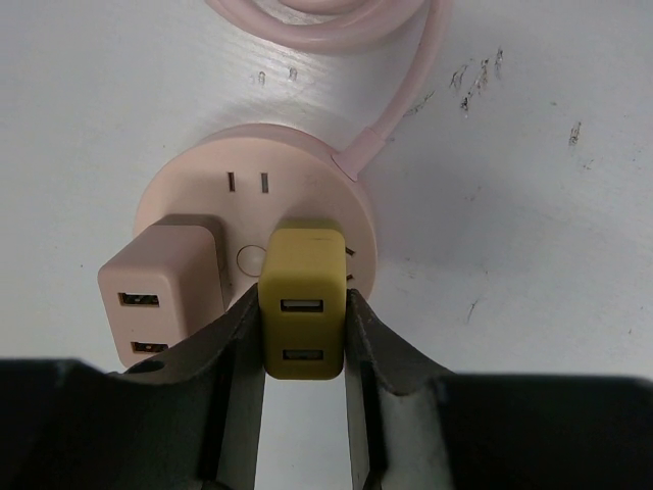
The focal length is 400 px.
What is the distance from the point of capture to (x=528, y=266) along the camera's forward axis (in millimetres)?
184

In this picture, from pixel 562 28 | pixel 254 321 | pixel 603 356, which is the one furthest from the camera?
pixel 603 356

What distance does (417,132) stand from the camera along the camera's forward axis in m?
0.161

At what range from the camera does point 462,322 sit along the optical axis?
199 mm

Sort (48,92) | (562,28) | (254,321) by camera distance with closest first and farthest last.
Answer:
(254,321) < (562,28) < (48,92)

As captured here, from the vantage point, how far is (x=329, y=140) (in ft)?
0.542

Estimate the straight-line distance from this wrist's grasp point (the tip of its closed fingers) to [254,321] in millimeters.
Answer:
38

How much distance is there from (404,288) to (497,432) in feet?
0.541

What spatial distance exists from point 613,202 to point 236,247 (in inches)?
6.29

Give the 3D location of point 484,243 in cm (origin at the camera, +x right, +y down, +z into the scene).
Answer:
(7.2, -0.2, 18.0)

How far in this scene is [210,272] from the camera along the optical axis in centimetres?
14.4

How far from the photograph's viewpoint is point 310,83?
156 millimetres

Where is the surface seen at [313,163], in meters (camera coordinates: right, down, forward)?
(-0.004, -0.031, 0.146)

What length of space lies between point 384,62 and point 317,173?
50 millimetres

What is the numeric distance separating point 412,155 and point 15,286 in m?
0.213

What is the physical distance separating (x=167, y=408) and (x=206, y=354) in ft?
0.184

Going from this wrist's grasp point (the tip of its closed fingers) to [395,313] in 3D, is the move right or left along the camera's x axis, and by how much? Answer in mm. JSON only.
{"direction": "right", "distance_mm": 41}

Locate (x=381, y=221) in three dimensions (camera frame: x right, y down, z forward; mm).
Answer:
(25, -12, 179)

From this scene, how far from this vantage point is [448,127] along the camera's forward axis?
160mm

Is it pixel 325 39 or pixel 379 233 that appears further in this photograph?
pixel 379 233

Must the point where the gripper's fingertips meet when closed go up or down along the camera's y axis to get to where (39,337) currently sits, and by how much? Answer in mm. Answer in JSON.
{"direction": "down", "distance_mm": 33}

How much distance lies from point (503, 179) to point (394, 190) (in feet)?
0.150

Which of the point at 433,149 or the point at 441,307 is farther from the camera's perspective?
the point at 441,307

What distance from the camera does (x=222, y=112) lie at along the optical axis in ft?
0.536

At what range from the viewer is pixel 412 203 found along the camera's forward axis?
0.572 feet

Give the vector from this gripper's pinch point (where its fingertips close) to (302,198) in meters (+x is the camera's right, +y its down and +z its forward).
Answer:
(-0.003, -0.036, 0.002)

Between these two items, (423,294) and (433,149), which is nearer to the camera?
(433,149)
